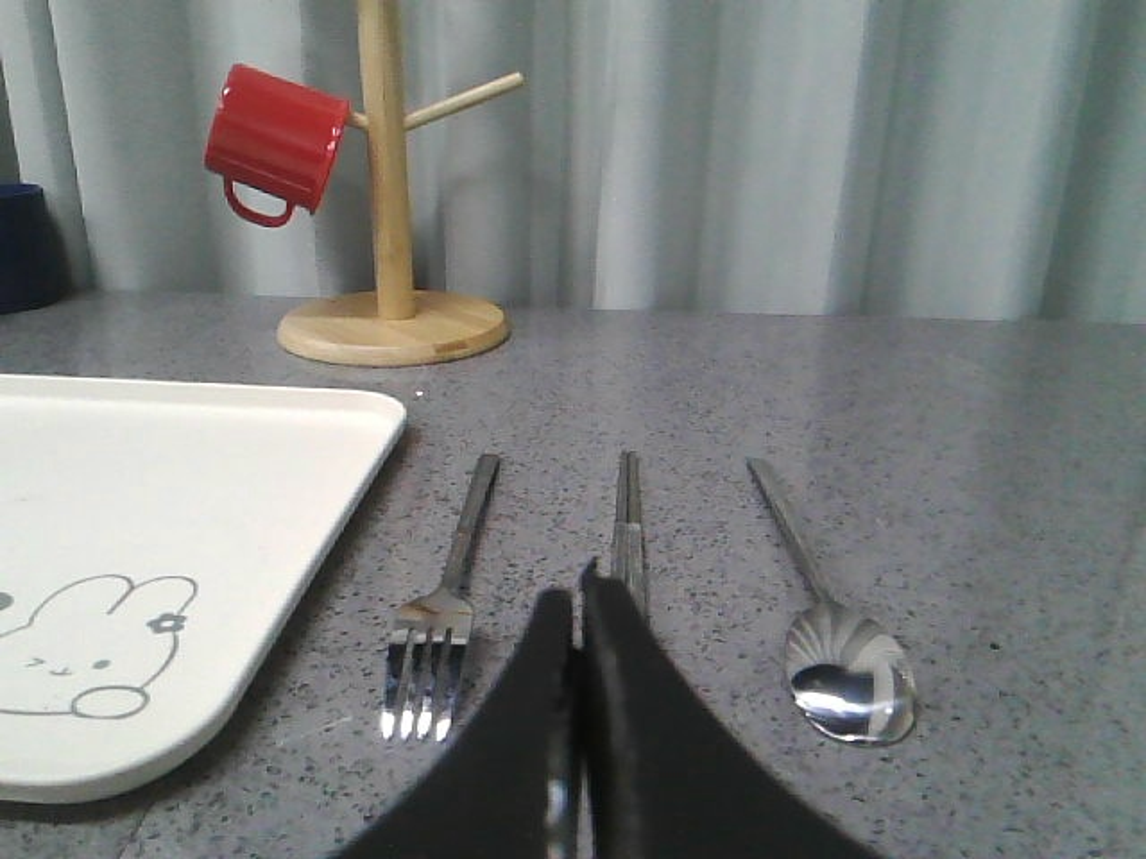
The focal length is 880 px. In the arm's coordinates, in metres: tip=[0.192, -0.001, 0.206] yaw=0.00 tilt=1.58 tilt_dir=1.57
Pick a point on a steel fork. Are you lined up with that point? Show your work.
Steel fork: pixel (436, 621)
Spot straight below the gripper: below the image
Offset right in the image ≈ -0.044 m
Offset up in the image ≈ 0.129 m
Image right, in the arm's axes = (cos(yaw), sin(yaw)) = (cos(0.00), sin(0.00)) = (1.000, 0.000)
Image up, in the arm's axes = (-sin(yaw), cos(yaw)) = (0.000, 1.000)
Move = offset right × image right + offset up × image up = -0.044 × (1.000, 0.000) + 0.129 × (0.000, 1.000) = (-0.044, 0.129) m
New position = tip + move = (0.192, -0.001) + (-0.044, 0.129) = (0.148, 0.128) m
Length of the move = √((-0.044)² + 0.129²) = 0.136 m
Lined up (within 0.02 m)? 0.136 ≥ 0.02, so no
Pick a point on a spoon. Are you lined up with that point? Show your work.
Spoon: pixel (849, 671)
Spot straight below the gripper: below the image
Offset right in the image ≈ 0.080 m
Offset up in the image ≈ 0.124 m
Image right, in the arm's axes = (cos(yaw), sin(yaw)) = (cos(0.00), sin(0.00)) = (1.000, 0.000)
Image up, in the arm's axes = (-sin(yaw), cos(yaw)) = (0.000, 1.000)
Move = offset right × image right + offset up × image up = 0.080 × (1.000, 0.000) + 0.124 × (0.000, 1.000) = (0.080, 0.124) m
New position = tip + move = (0.192, -0.001) + (0.080, 0.124) = (0.272, 0.123) m
Length of the move = √(0.080² + 0.124²) = 0.148 m
Lined up (within 0.02 m)? 0.148 ≥ 0.02, so no
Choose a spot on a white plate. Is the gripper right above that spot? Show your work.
White plate: pixel (172, 510)
Spot straight below the gripper: below the image
Offset right in the image ≈ -0.163 m
Offset up in the image ≈ 0.219 m
Image right, in the arm's axes = (cos(yaw), sin(yaw)) = (cos(0.00), sin(0.00)) = (1.000, 0.000)
Image up, in the arm's axes = (-sin(yaw), cos(yaw)) = (0.000, 1.000)
Move = offset right × image right + offset up × image up = -0.163 × (1.000, 0.000) + 0.219 × (0.000, 1.000) = (-0.163, 0.219) m
New position = tip + move = (0.192, -0.001) + (-0.163, 0.219) = (0.029, 0.218) m
Length of the move = √((-0.163)² + 0.219²) = 0.273 m
Lined up (within 0.02 m)? 0.273 ≥ 0.02, so no
